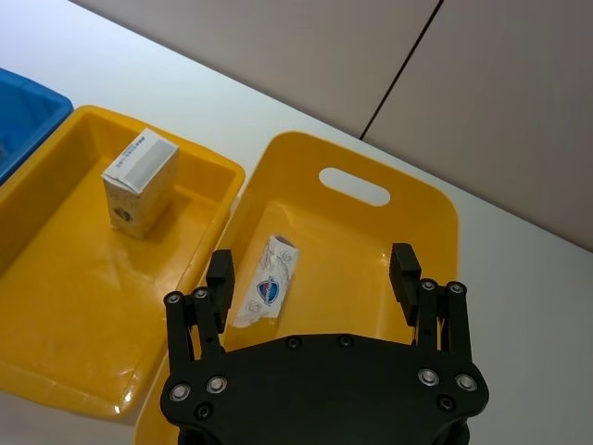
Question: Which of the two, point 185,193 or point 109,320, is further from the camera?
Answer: Point 185,193

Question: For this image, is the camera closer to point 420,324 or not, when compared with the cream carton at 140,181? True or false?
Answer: True

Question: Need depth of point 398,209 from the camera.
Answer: 39.0 cm

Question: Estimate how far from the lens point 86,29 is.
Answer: 48.6 cm

